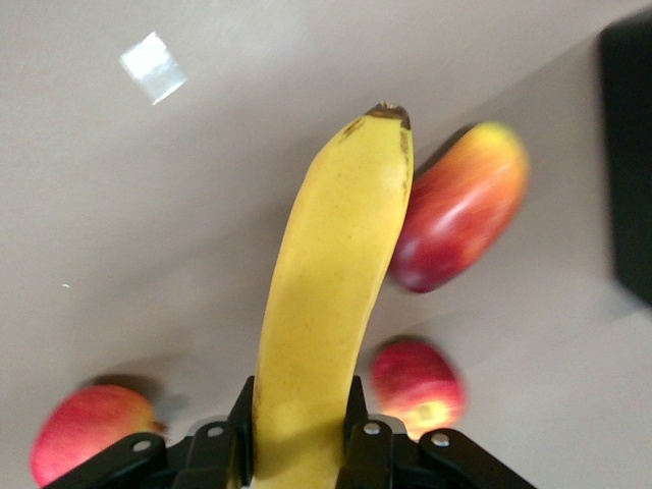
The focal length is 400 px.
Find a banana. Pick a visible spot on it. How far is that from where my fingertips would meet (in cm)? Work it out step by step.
Where the fingertips would meet: pixel (304, 398), depth ≈ 16.4 cm
Banana: pixel (347, 214), depth ≈ 11.6 cm
Ahead = object depth − fingertip depth = 11.6 − 16.4 = -4.8 cm
Right of the fingertips ≈ 1.6 cm
Down from the fingertips ≈ -7.2 cm
Total distance = √(ahead² + right² + down²) = √((-4.8)² + 1.6² + (-7.2)²) = 8.8 cm
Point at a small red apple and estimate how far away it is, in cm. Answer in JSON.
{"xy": [100, 415], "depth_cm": 27.7}
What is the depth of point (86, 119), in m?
0.234
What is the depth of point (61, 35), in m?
0.215
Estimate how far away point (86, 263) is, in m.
0.272
